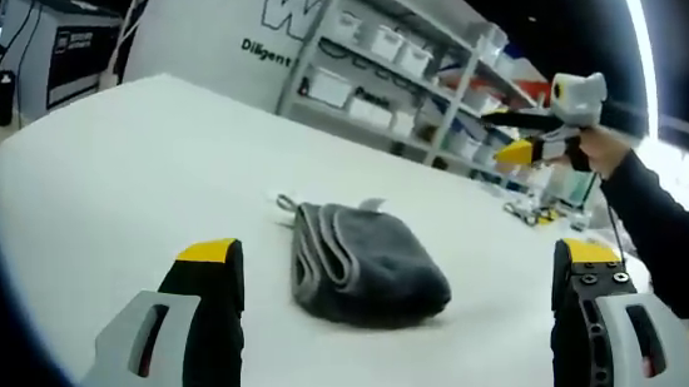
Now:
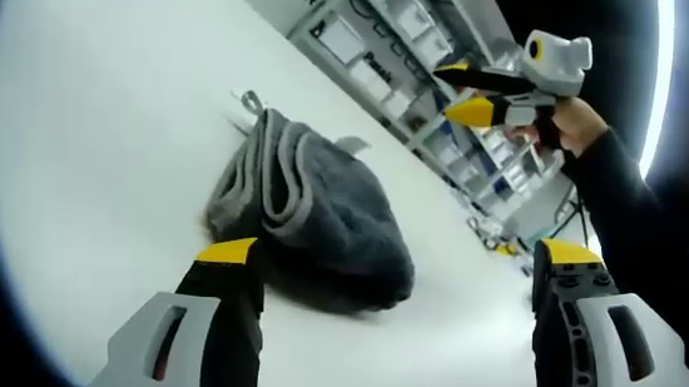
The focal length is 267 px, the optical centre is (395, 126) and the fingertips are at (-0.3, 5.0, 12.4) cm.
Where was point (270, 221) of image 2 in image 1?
[338, 285]
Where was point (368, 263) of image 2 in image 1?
[410, 288]
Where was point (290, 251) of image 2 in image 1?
[354, 298]
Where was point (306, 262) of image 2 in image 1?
[369, 301]
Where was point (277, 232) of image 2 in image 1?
[344, 290]
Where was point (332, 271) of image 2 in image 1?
[388, 300]
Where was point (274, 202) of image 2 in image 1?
[336, 272]
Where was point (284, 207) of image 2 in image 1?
[343, 273]
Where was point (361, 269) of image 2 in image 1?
[405, 294]
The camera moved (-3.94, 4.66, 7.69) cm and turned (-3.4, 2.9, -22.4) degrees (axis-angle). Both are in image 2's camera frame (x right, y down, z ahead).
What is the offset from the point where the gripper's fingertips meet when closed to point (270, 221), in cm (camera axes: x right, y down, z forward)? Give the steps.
In image 1: (338, 285)
Lens distortion: too large to triangulate
Depth ~ 15.6 cm
Right of the camera ~ -8.3 cm
Down from the camera ~ 6.3 cm
Offset = (right, down, depth) - fingertips = (-8.3, 6.3, 15.6) - (-0.3, 5.0, 12.4) = (-8.0, 1.3, 3.2) cm
Between the fingers? no
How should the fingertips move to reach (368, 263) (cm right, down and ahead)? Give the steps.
In image 1: (410, 288)
Lens distortion: too large to triangulate
Depth ~ 17.7 cm
Right of the camera ~ -2.0 cm
Down from the camera ~ 10.0 cm
Offset = (right, down, depth) - fingertips = (-2.0, 10.0, 17.7) - (-0.3, 5.0, 12.4) = (-1.7, 5.0, 5.3) cm
Between the fingers? no
